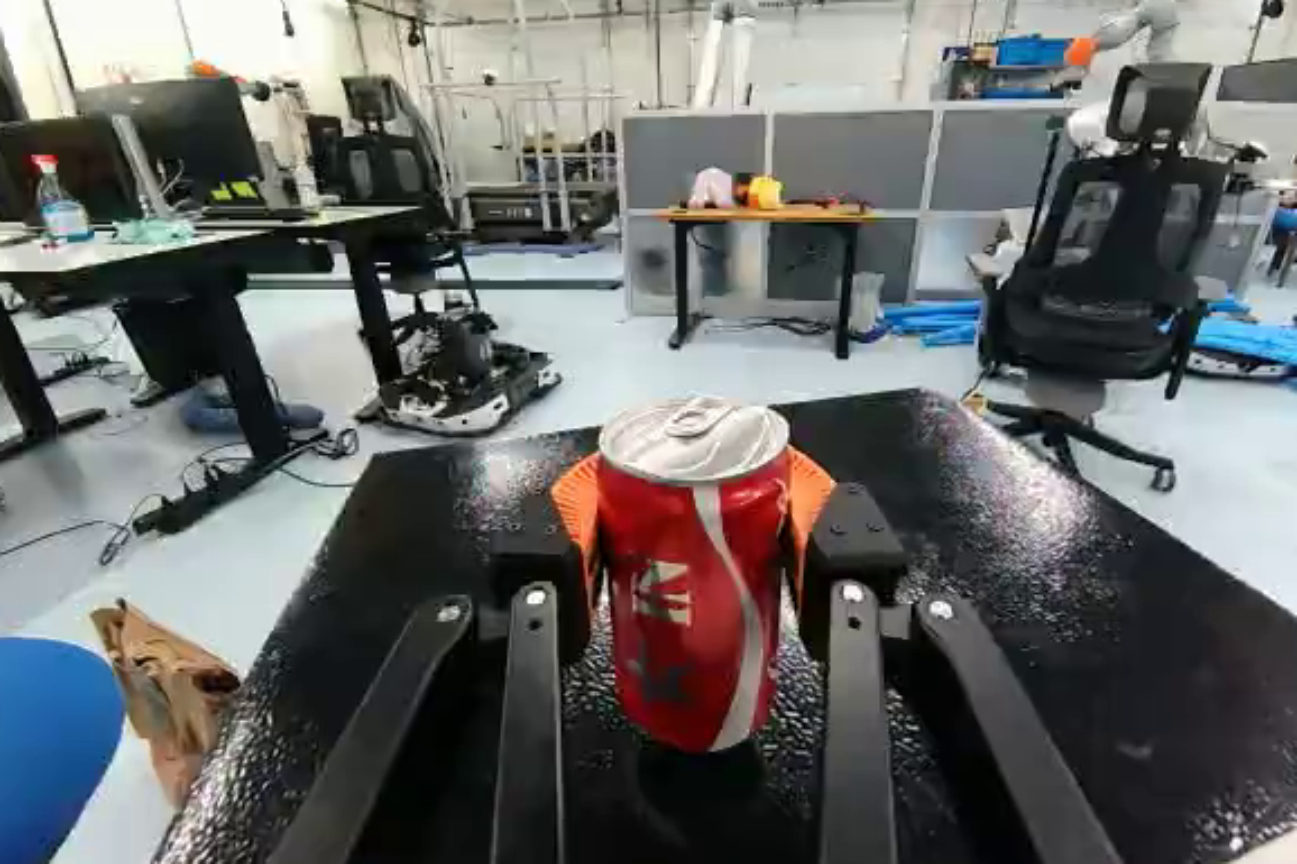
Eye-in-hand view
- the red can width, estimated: 50 millimeters
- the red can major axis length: 112 millimeters
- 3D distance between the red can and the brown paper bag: 1095 millimeters
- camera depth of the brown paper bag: 787 millimeters
